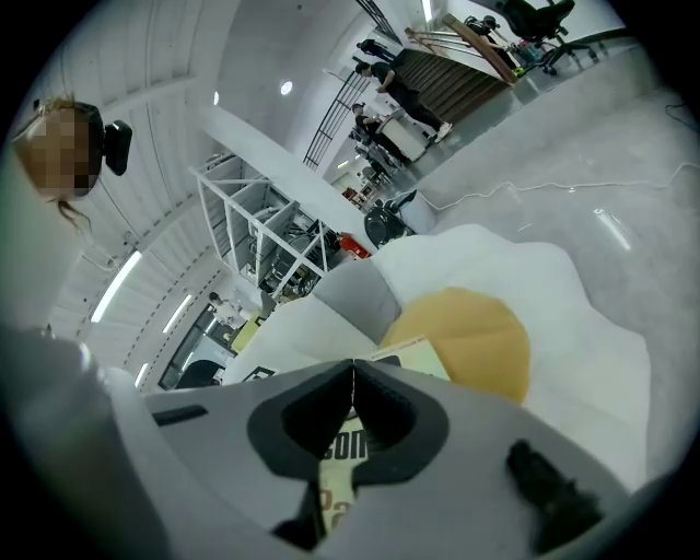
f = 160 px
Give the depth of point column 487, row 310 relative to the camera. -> 277 millimeters
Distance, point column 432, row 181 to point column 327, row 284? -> 1106 millimeters
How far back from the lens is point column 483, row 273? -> 329 millimeters
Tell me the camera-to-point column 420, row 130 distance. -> 2335 millimeters
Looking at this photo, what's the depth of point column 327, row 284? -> 626 millimeters
